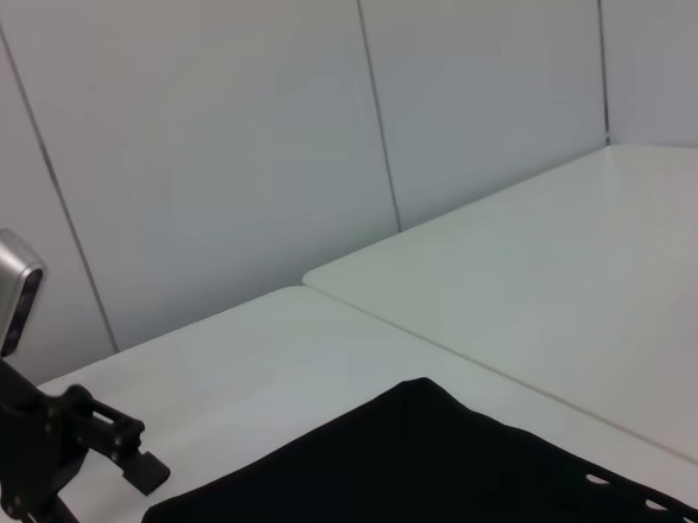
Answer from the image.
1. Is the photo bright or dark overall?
Fairly bright, with soft lighting.
2. In this image, is the white panelled wall at (205,158) over 60 centimeters away from the camera?
yes
3. What distance separates the spot at (148,432) from the camera? Use a full sentence.
The spot at (148,432) appears at a camera distance of 61.4 centimeters.
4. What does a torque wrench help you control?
It helps control how tightly a bolt or nut is fastened.
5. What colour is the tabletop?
The tabletop is white.
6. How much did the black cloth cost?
I can't tell the black cloth's price from the photo.
7. Need the camera-distance difference: the spot at (629,109) minus the spot at (178,503). Use a full sentence.
From the viewpoint, the spot at (629,109) is farther than the spot at (178,503) by approximately 60.4 centimeters.
